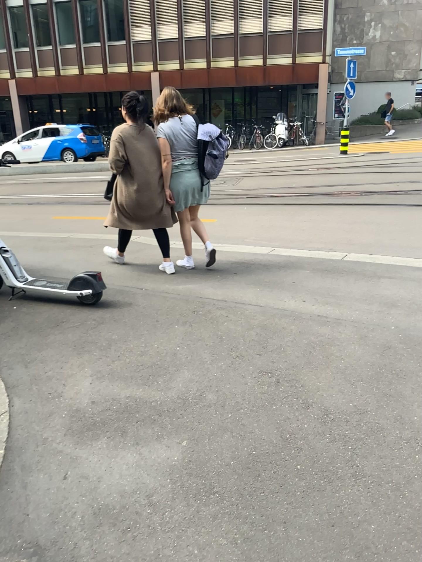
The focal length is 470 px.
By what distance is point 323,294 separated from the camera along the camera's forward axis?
3783mm

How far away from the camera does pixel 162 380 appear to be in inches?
104

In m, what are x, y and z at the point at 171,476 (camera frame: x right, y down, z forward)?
(-0.16, 0.84, 1.94)

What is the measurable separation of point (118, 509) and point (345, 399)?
48.3 inches

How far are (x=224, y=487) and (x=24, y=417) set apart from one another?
3.65ft

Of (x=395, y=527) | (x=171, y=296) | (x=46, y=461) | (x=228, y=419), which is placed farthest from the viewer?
(x=171, y=296)

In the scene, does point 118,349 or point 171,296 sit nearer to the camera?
point 118,349

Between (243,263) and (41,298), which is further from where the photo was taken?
(243,263)

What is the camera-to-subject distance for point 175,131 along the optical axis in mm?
4180

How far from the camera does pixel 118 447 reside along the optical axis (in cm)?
212

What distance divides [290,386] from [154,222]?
2373 millimetres

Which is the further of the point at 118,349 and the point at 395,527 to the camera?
the point at 118,349

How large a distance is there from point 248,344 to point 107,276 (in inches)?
77.1

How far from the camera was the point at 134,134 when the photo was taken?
168 inches

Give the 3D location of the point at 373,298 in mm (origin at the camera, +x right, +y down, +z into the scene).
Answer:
(1267, 184, 3627)

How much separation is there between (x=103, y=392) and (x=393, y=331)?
187cm

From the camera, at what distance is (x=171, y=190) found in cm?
431

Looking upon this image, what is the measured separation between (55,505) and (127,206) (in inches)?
118

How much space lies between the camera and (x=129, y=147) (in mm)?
4285

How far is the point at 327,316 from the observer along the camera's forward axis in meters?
3.37

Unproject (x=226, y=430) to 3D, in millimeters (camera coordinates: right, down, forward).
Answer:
(77, 735, 2213)

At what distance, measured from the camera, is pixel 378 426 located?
2.18 meters

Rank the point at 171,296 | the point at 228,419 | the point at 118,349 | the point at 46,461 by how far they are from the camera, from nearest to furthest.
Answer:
1. the point at 46,461
2. the point at 228,419
3. the point at 118,349
4. the point at 171,296
